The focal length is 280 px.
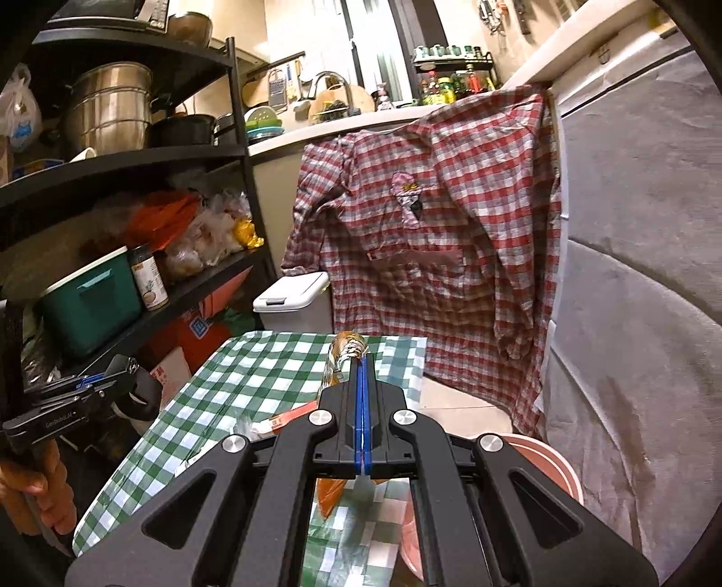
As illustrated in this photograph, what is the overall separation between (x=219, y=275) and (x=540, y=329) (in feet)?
2.652

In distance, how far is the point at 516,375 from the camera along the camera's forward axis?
60.4cm

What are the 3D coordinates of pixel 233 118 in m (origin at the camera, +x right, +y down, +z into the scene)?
(-0.449, -0.623, 0.749)

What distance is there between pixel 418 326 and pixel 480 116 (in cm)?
62.8

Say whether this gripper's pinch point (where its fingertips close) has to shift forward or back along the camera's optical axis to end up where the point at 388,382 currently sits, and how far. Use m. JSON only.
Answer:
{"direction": "forward", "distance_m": 0.316}

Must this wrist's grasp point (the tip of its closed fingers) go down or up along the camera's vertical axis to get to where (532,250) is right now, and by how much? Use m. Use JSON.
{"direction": "up", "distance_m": 0.116}

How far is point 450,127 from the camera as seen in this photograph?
0.492m

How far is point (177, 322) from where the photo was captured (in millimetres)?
635

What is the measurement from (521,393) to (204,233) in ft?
3.362

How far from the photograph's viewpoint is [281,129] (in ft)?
3.902

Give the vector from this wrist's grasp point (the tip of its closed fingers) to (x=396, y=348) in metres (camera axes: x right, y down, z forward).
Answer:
(0.068, 0.066, 0.402)

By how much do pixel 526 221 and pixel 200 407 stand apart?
0.676 meters

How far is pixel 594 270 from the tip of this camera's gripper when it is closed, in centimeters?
34.7

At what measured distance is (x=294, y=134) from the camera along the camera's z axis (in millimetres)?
774

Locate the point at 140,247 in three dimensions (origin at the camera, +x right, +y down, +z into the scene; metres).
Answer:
(-0.498, -0.109, 0.472)

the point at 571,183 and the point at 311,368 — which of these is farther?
the point at 311,368

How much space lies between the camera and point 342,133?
29.90 inches

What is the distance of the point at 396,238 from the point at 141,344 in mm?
708

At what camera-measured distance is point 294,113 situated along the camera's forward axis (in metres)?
1.247

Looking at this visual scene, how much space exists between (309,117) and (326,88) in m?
0.191

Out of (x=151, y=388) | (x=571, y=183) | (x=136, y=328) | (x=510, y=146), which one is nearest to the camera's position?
(x=151, y=388)

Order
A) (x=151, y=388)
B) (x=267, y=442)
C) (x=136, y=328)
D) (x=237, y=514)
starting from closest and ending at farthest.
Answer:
(x=237, y=514), (x=267, y=442), (x=151, y=388), (x=136, y=328)

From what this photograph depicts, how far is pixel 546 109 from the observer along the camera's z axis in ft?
1.022

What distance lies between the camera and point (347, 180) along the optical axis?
2.577ft

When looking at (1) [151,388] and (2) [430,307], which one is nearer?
(1) [151,388]

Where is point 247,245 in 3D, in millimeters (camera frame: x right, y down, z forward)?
(-404, -179, 919)
